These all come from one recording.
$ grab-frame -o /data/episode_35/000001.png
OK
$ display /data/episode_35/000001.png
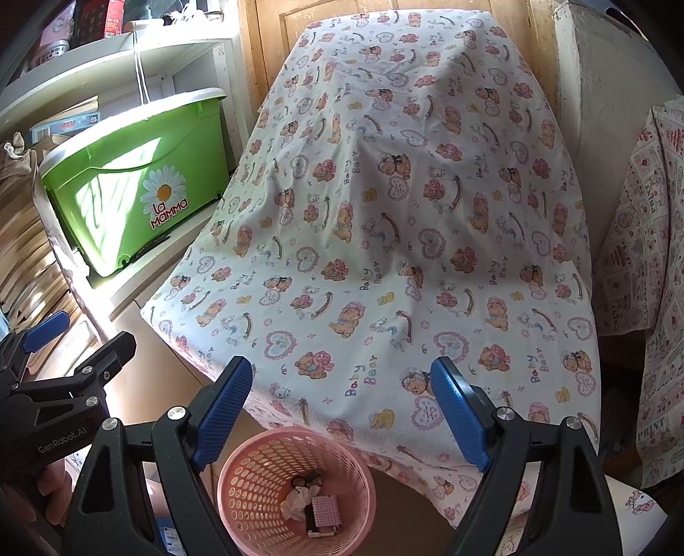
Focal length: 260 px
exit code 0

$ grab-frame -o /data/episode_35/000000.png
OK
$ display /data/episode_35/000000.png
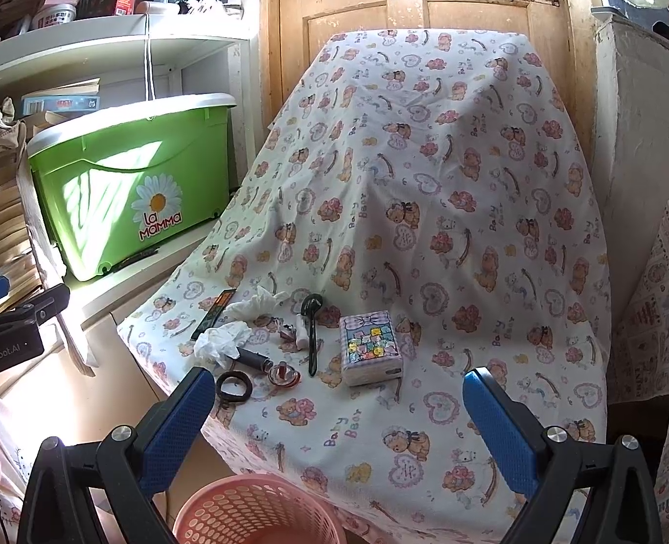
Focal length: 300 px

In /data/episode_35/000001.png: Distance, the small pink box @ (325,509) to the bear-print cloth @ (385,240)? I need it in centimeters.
52.5 centimeters
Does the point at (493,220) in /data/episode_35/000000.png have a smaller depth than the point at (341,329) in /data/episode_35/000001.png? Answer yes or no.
no
